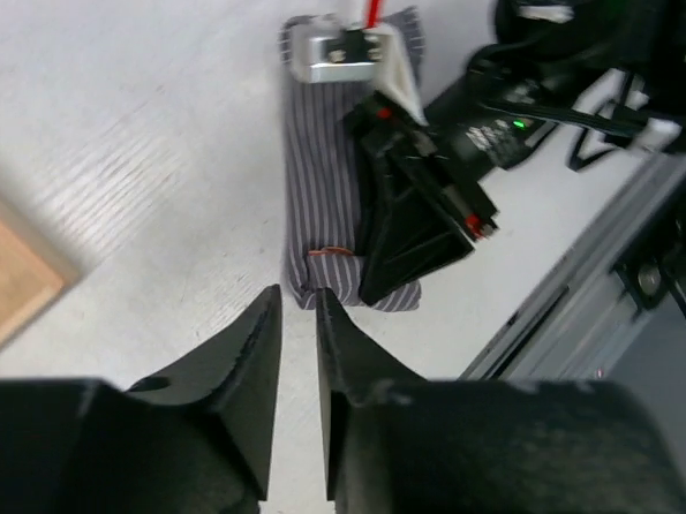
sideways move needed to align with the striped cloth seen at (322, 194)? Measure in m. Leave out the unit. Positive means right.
0.007
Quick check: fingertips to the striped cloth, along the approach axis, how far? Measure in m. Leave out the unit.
0.150
